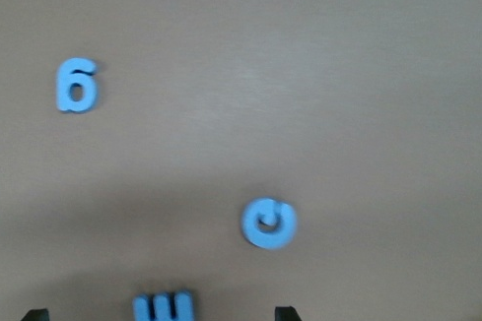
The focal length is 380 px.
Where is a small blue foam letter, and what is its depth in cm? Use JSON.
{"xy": [75, 72], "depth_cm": 23.0}
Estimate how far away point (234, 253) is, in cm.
23.8
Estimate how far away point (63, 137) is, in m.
0.235
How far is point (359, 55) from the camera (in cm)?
22.5
